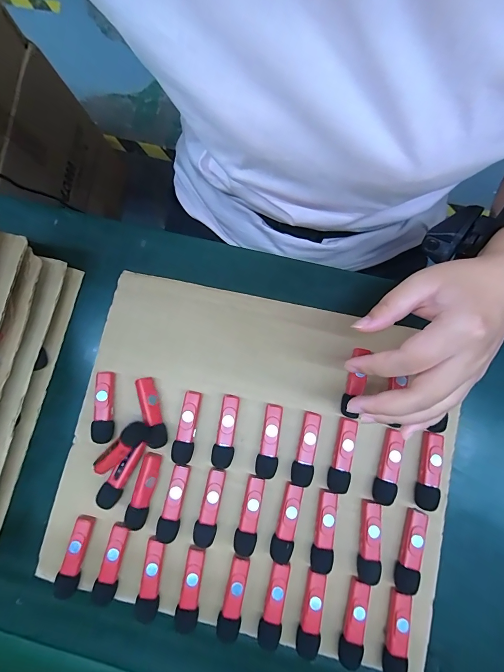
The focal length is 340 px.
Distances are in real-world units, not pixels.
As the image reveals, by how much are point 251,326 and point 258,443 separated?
11.4cm

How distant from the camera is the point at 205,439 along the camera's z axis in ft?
1.071

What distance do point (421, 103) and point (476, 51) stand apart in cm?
3.1

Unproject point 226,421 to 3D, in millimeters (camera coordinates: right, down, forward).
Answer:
(-23, 78, 310)

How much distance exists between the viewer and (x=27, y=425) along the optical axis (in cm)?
32.8

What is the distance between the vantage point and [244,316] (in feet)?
1.126

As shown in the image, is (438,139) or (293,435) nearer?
(438,139)

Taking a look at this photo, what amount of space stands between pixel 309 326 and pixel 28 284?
26.7 cm

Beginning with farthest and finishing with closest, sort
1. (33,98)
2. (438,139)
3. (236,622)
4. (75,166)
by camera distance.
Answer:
(75,166), (33,98), (236,622), (438,139)

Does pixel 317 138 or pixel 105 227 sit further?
pixel 105 227

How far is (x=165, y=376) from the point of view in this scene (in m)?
0.330

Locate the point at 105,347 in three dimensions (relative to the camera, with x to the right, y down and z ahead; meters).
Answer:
(-0.146, 0.012, 0.336)

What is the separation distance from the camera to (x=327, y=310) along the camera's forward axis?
336 millimetres

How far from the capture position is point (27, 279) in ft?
1.028

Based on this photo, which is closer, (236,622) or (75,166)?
(236,622)

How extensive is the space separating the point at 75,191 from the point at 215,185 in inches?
26.47

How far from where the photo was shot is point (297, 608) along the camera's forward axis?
296 mm

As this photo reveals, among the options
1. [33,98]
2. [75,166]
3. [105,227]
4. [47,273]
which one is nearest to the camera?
[47,273]

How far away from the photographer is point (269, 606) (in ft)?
0.942

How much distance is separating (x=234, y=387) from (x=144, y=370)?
0.089 metres

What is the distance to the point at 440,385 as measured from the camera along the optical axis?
0.705ft

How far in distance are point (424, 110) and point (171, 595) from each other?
41.3 cm

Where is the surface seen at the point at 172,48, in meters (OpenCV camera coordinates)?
(-0.049, -0.177, 0.208)
